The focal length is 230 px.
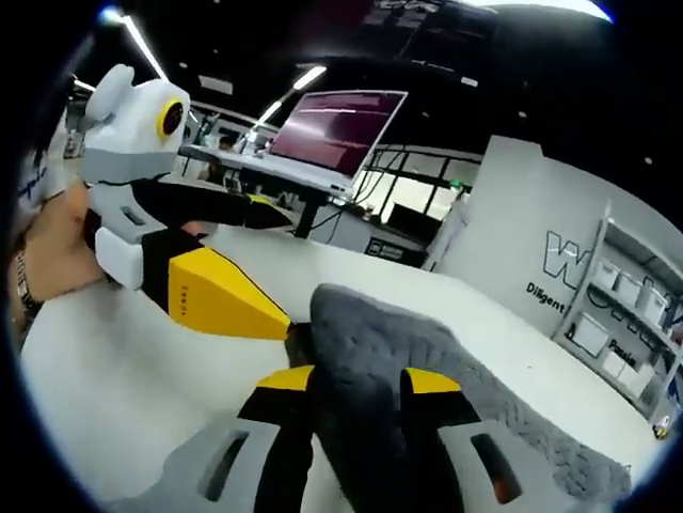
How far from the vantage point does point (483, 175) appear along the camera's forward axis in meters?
2.313

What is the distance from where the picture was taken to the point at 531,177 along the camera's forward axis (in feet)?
6.222

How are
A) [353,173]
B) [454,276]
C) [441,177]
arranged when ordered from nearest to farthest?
[353,173] → [454,276] → [441,177]

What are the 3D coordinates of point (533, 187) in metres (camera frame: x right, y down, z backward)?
(2.080, -0.936, -1.900)

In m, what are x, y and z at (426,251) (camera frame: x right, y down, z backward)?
(0.833, -0.186, -2.538)

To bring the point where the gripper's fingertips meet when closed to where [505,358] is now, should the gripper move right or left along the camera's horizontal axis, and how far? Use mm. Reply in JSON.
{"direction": "right", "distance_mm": 247}

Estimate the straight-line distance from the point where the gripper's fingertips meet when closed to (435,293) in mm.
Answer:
452

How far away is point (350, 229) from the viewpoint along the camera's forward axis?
2317 millimetres

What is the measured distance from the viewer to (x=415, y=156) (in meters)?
4.064

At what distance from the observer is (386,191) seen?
454.2cm

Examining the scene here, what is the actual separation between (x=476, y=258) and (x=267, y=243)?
2.563 m

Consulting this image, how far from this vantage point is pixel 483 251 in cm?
233.1

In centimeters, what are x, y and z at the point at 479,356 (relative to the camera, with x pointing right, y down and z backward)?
(18.4, 13.1, -27.8)

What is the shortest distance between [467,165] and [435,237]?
1885 mm

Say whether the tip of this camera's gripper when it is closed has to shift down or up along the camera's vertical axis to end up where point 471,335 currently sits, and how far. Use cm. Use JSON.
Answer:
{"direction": "down", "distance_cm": 6.4}

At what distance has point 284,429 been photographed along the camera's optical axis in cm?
6.9

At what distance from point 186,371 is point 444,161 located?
14.277 ft

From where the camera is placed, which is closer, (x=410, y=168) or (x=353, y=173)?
(x=353, y=173)

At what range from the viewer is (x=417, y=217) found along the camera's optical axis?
12.248 feet

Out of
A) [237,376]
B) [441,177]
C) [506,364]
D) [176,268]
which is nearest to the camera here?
[176,268]

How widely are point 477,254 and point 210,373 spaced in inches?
108.47

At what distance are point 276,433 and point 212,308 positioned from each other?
5.5 cm

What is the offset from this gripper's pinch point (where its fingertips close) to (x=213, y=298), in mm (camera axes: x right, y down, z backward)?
(-64, -44, 56)

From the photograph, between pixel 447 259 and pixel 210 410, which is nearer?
pixel 210 410

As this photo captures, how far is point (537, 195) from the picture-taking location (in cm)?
187.2

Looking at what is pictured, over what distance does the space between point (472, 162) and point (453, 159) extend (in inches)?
15.18

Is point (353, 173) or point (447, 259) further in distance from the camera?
point (447, 259)
